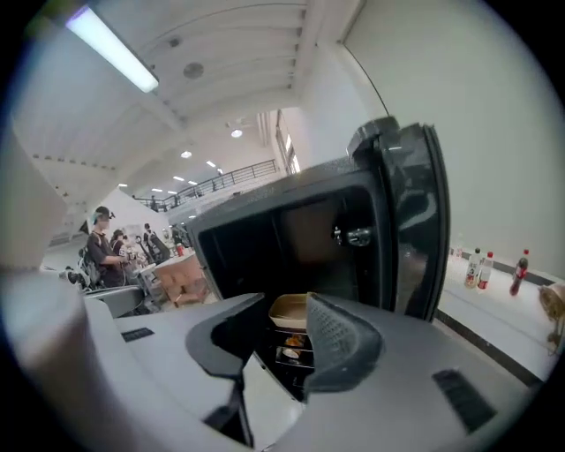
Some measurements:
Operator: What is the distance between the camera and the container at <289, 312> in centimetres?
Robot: 41.3
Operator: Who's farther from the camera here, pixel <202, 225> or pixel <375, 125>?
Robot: pixel <202, 225>
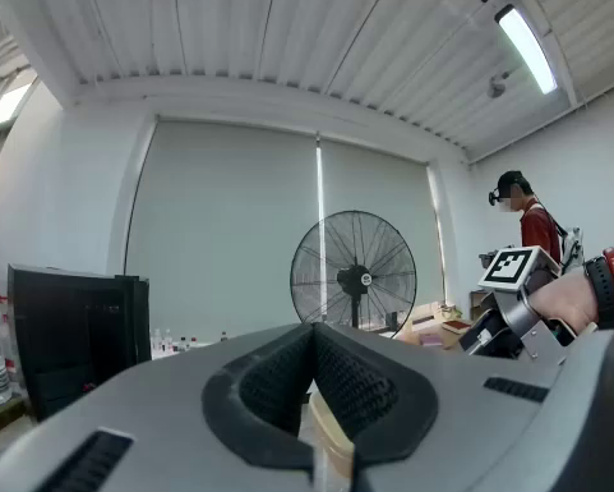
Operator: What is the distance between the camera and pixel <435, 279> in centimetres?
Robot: 233.7
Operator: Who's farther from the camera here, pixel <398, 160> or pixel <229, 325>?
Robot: pixel <398, 160>
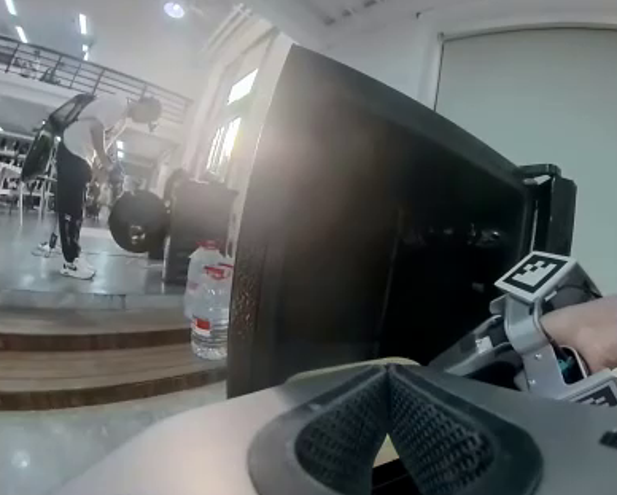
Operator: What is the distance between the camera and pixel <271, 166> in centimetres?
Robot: 19.5
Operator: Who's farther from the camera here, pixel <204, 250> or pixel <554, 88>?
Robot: pixel <204, 250>
